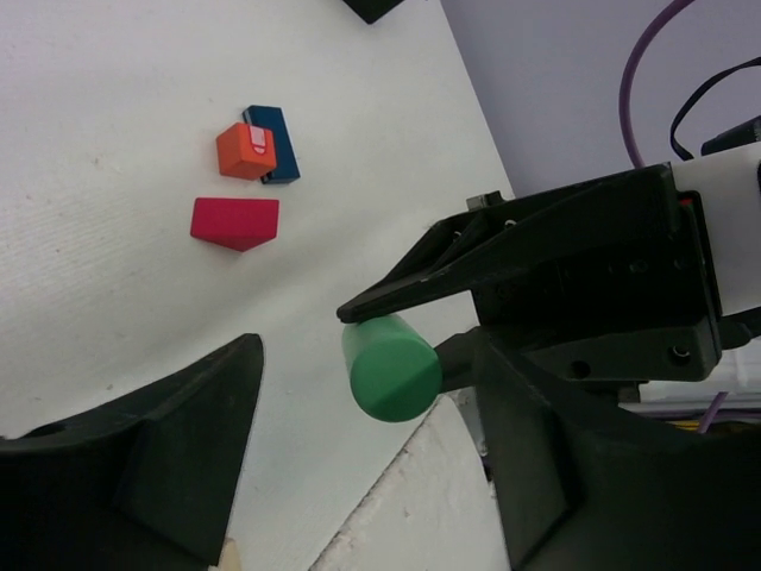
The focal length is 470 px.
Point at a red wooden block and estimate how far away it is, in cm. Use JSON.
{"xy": [239, 225], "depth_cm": 32.0}
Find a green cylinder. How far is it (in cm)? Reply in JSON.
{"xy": [392, 365], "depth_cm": 14.8}
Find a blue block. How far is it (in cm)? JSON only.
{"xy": [268, 118], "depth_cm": 36.9}
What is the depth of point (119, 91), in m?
0.298
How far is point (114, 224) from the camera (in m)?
0.280
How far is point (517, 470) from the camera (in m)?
0.101
